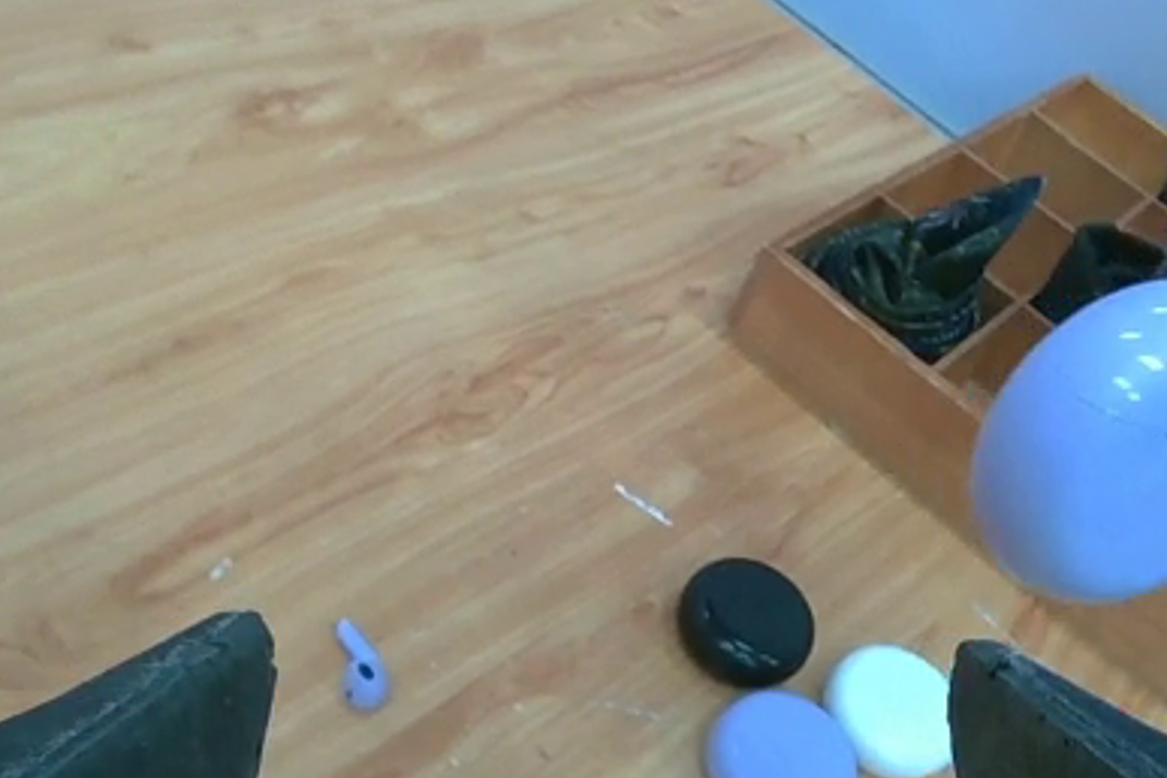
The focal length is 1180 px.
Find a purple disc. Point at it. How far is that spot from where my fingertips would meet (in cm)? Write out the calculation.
Where the fingertips would meet: at (600, 655), depth ~ 14.9 cm
Purple disc: at (779, 761), depth ~ 37.2 cm
Ahead = object depth - fingertip depth = 37.2 - 14.9 = 22.3 cm
Right of the fingertips ~ 5.5 cm
Down from the fingertips ~ 6.1 cm
Distance = sqrt(ahead**2 + right**2 + down**2) = sqrt(22.3**2 + 5.5**2 + 6.1**2) = 23.8 cm
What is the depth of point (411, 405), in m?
0.446
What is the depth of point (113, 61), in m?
0.521
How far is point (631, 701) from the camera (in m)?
0.394
